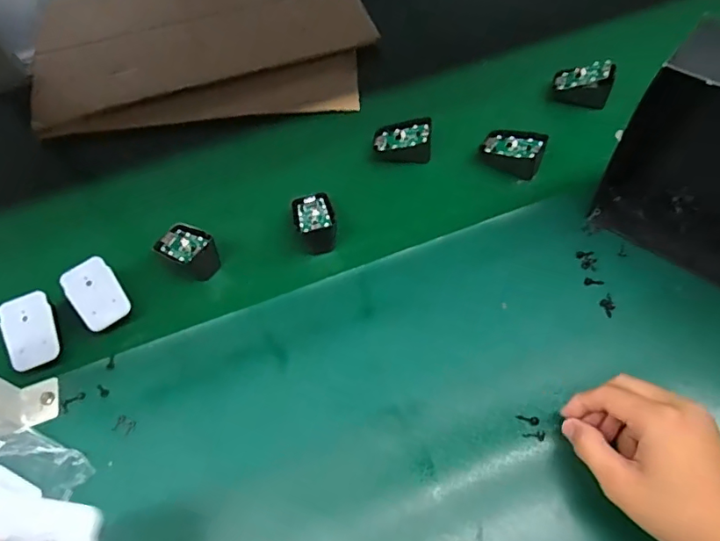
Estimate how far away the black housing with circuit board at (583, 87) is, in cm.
61.0
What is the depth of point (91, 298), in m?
0.487
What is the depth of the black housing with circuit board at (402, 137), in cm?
58.9
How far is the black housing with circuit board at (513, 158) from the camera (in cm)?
56.6
